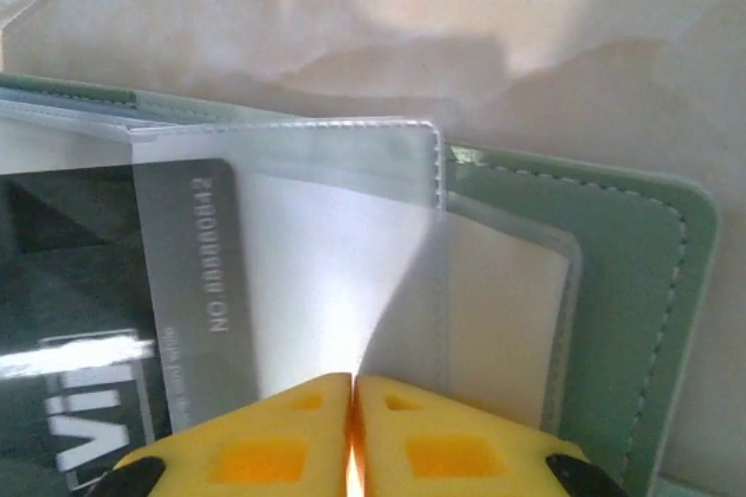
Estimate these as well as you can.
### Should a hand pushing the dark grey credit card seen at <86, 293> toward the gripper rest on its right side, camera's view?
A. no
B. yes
A. no

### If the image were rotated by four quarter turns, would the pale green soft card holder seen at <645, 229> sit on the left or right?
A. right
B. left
A. right

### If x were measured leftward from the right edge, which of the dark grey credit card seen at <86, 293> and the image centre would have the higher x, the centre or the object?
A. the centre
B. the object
B. the object

